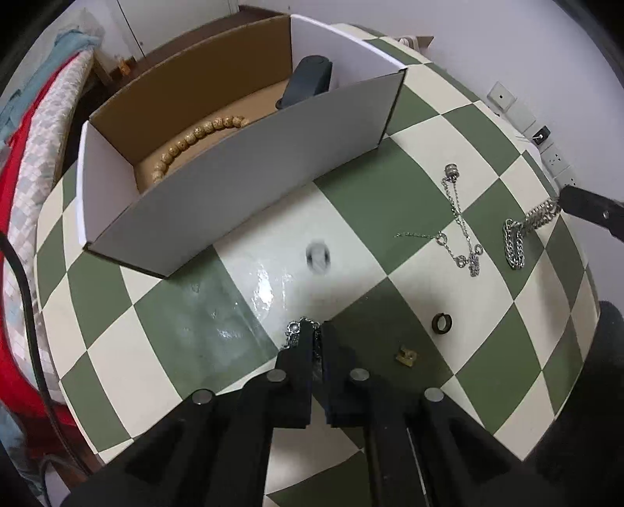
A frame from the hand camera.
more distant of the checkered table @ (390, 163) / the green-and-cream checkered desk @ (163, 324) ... The checkered table.
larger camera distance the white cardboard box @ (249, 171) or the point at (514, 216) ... The point at (514, 216).
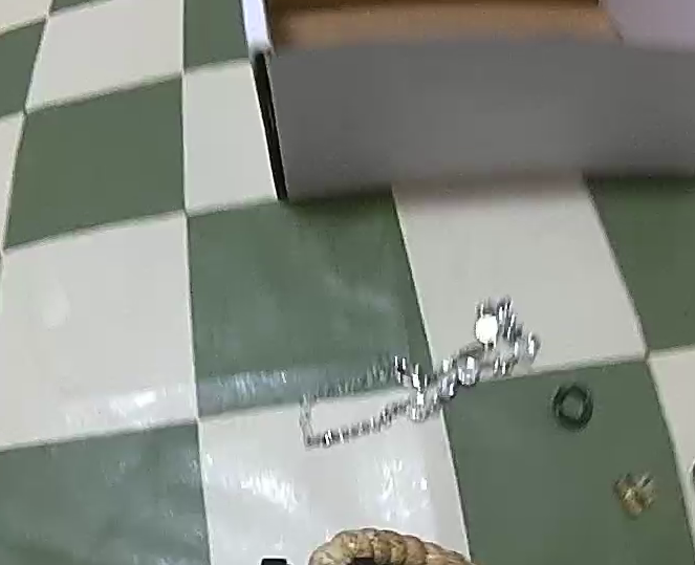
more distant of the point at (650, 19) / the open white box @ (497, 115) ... The point at (650, 19).
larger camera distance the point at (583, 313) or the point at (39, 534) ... The point at (583, 313).
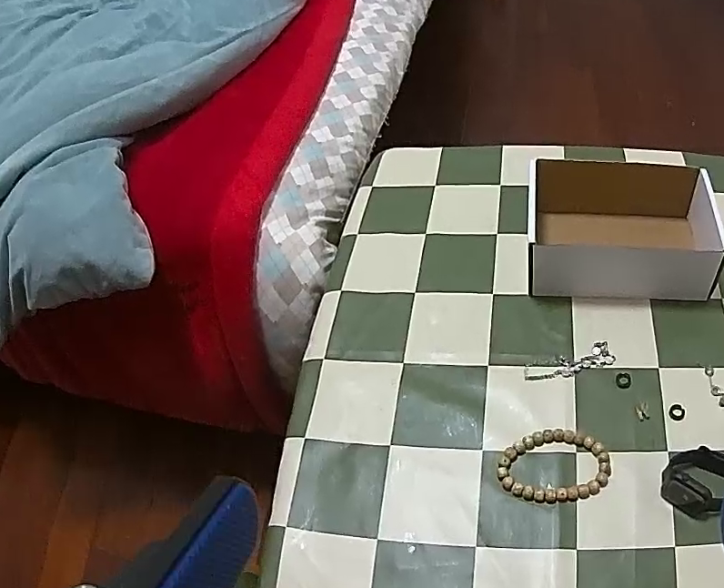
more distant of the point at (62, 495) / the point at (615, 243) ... The point at (62, 495).
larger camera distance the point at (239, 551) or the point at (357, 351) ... The point at (357, 351).
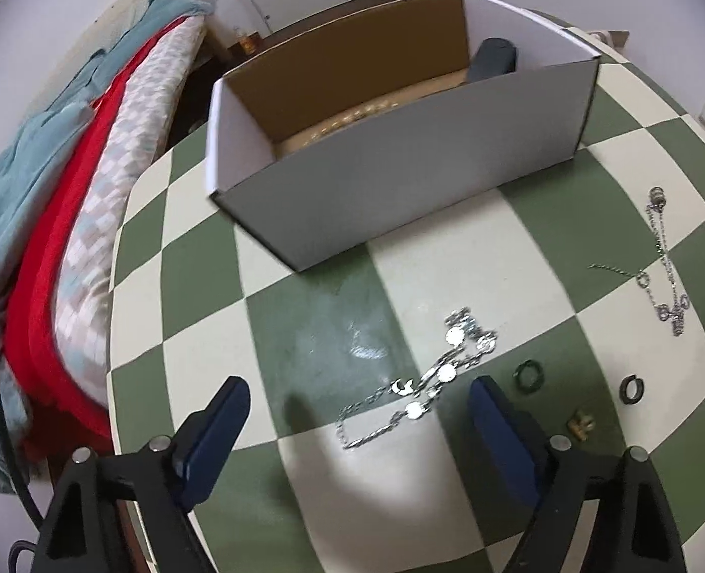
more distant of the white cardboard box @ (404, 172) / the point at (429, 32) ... The point at (429, 32).
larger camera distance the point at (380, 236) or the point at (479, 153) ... The point at (380, 236).
